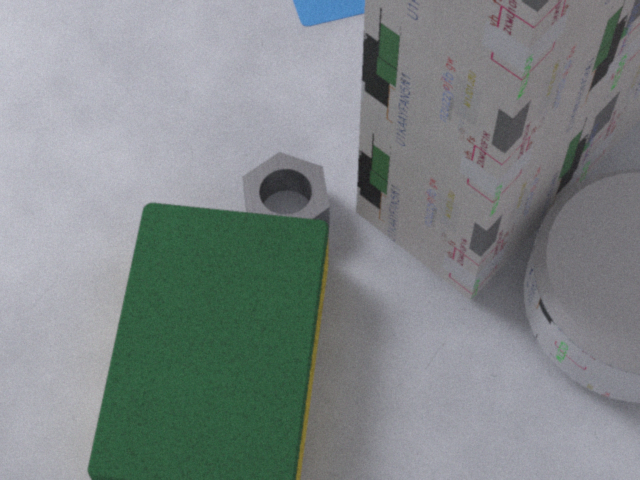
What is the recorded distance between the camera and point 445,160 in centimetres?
43.0

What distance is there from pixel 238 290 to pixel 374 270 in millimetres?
64

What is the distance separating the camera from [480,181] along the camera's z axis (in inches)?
16.64

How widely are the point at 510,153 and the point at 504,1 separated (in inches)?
2.82

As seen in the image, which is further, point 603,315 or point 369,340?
point 369,340

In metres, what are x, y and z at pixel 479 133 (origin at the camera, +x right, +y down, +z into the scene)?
(0.050, -0.034, 0.402)

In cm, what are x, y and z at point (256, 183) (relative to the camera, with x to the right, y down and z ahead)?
(-2.5, -2.2, 50.0)

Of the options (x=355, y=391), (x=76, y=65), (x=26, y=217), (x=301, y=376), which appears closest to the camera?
(x=301, y=376)

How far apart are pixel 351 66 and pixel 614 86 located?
12.9 cm

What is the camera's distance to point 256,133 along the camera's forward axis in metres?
0.53

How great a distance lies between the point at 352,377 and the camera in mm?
480

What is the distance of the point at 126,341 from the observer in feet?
1.49

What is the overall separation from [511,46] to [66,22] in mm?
264

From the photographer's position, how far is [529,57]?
357mm

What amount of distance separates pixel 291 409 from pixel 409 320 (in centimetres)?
7.3

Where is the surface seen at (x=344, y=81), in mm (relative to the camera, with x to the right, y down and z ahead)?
(10, -67, 544)

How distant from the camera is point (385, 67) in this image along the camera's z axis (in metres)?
0.41

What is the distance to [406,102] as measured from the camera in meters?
0.42

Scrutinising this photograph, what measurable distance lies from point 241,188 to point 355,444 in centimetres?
11.8

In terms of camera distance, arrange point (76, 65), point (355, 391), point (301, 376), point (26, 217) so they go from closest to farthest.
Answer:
point (301, 376) → point (355, 391) → point (26, 217) → point (76, 65)

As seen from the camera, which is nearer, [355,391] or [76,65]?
[355,391]

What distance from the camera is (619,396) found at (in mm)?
467

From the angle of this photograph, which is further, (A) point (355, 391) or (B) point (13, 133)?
(B) point (13, 133)
